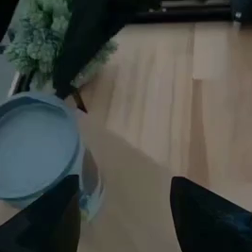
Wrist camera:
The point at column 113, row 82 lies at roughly 468 mm from the camera.
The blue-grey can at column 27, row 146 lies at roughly 162 mm from the camera.
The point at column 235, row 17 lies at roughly 469 mm from the camera.
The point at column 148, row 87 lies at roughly 454 mm from the camera.
